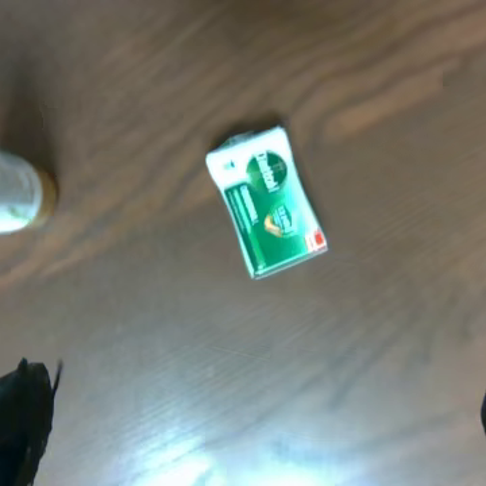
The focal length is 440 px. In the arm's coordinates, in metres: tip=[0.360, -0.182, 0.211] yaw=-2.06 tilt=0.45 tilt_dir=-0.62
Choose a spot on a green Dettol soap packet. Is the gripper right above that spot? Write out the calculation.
Green Dettol soap packet: pixel (250, 164)
Where the gripper would land: (247, 294)
Gap right in the image ≈ 0.000 m
Gap up in the image ≈ 0.087 m
Image right, in the arm's axes = (cos(yaw), sin(yaw)) = (cos(-2.06), sin(-2.06)) = (-0.470, -0.883)
Image up, in the arm's axes = (-sin(yaw), cos(yaw)) = (0.883, -0.470)
Move = gap right × image right + gap up × image up = 0.000 × (-0.470, -0.883) + 0.087 × (0.883, -0.470) = (0.077, -0.041) m
New position = tip + move = (0.360, -0.182) + (0.077, -0.041) = (0.437, -0.223) m
Length of the move = √(0.077² + (-0.041)²) = 0.087 m
Lined up (within 0.02 m)? 0.087 ≥ 0.02, so no
